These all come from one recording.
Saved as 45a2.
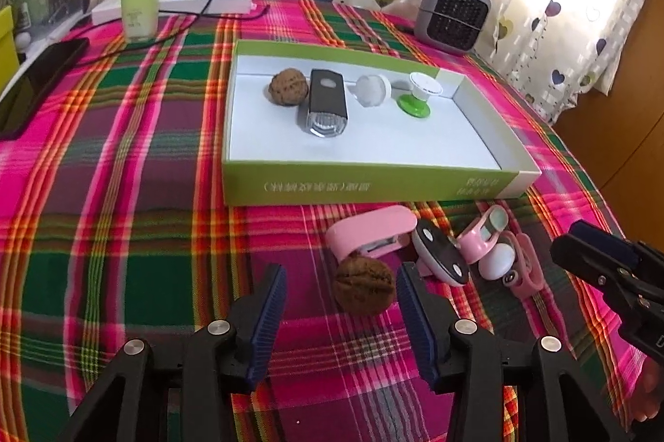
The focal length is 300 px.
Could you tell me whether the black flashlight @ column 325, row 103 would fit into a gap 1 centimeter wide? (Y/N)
N

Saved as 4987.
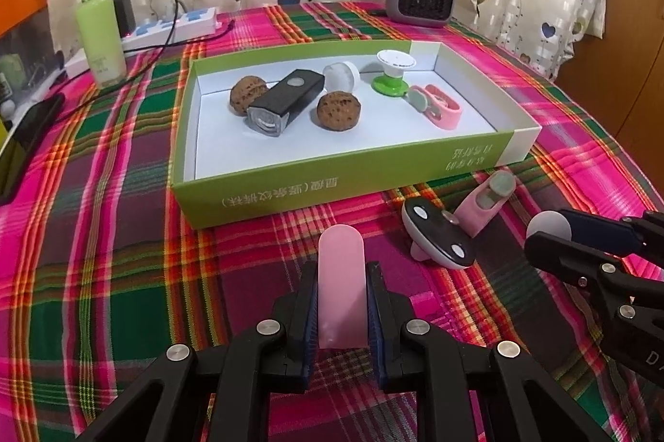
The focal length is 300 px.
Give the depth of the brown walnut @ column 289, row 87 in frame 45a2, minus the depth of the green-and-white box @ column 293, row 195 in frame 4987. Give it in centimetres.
5.5 centimeters

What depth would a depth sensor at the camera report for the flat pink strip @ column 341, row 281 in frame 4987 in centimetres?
10.5 centimeters

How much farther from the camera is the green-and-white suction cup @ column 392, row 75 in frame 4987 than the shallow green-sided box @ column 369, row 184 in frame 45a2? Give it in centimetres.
6.6 centimeters

